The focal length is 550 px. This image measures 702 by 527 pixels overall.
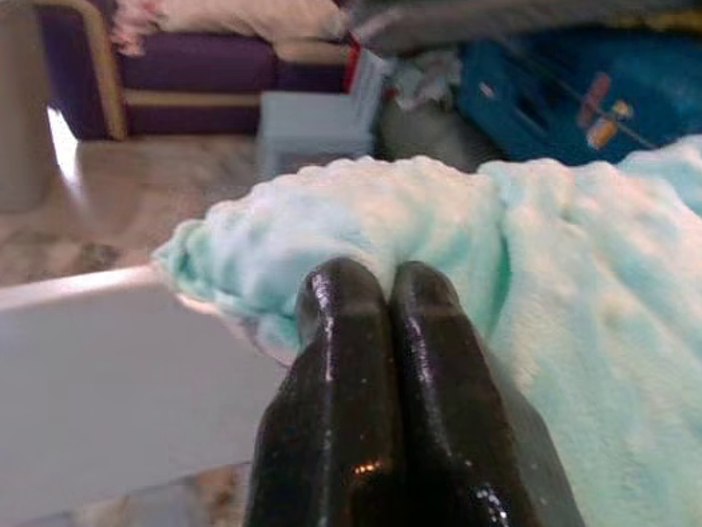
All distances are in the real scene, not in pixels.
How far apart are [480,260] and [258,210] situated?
0.054 meters

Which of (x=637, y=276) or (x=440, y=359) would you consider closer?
(x=440, y=359)

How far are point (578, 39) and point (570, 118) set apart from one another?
123 millimetres

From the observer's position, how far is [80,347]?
1.227ft

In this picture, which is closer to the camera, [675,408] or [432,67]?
[675,408]

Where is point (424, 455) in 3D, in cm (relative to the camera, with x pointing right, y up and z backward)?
(0.8, -2.1, -6.1)

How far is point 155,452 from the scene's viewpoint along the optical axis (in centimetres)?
44.3

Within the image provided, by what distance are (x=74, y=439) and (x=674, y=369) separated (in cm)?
42.1

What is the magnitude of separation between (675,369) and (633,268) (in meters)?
0.026

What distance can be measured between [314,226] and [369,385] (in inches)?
2.28

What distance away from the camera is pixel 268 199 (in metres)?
0.135

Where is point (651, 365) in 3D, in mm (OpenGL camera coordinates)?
(57, -19, -104)

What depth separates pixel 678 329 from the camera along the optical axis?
0.109 meters

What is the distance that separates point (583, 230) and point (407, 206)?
0.147 ft

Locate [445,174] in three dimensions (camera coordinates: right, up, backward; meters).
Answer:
(0.025, 0.023, -0.143)

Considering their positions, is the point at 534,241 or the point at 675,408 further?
the point at 534,241

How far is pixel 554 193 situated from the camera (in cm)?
14.3

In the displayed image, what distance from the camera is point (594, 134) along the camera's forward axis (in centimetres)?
81.8

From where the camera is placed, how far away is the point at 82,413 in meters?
0.399

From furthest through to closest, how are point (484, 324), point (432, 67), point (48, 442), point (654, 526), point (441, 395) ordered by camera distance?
1. point (432, 67)
2. point (48, 442)
3. point (484, 324)
4. point (654, 526)
5. point (441, 395)

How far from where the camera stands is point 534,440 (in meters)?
0.063

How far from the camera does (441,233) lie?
12.0cm

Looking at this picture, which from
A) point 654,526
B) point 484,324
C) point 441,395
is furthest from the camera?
point 484,324
